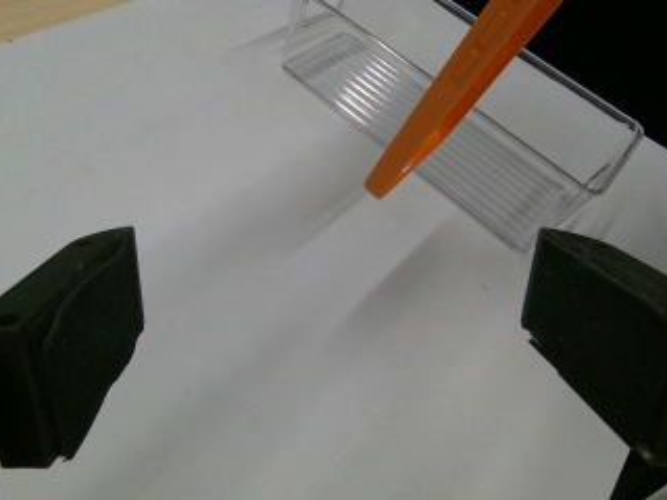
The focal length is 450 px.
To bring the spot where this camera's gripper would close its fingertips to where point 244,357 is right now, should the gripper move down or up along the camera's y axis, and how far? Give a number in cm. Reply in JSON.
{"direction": "down", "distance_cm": 5.8}

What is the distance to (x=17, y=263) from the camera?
0.243m

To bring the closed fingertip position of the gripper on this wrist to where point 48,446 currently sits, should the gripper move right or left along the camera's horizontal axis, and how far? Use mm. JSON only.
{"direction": "left", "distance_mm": 45}

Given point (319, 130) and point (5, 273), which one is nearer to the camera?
point (5, 273)

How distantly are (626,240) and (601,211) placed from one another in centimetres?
3.0

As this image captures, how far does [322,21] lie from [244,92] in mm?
98

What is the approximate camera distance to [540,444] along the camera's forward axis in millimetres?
265

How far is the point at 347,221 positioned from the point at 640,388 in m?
0.249

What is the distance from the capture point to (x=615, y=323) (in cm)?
7.8

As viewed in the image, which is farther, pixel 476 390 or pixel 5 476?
pixel 476 390

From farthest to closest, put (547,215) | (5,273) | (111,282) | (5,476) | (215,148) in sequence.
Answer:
(547,215) > (215,148) > (5,273) > (5,476) > (111,282)

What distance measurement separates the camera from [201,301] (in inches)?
10.21

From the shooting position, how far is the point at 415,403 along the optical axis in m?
0.260

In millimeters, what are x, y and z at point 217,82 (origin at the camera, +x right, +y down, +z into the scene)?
(-94, -135, 359)

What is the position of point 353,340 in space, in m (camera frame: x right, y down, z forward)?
(0.011, 0.054, 0.270)

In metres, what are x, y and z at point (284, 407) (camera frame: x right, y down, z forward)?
(-0.027, 0.084, 0.240)

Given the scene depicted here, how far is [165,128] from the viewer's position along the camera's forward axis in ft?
1.054

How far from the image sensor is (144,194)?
0.944 feet

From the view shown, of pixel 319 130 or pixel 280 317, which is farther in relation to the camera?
pixel 319 130

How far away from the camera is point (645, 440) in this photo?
7.3 cm

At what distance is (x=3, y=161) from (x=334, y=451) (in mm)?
269

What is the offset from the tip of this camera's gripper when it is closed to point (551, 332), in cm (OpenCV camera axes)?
(4.1, 1.4, -1.9)

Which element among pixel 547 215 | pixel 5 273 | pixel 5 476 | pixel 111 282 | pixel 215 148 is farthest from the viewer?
pixel 547 215

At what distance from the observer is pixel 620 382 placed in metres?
0.077

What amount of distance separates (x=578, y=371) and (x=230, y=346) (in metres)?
0.196

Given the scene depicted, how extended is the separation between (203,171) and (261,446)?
183mm

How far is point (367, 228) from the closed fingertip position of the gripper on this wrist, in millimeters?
208
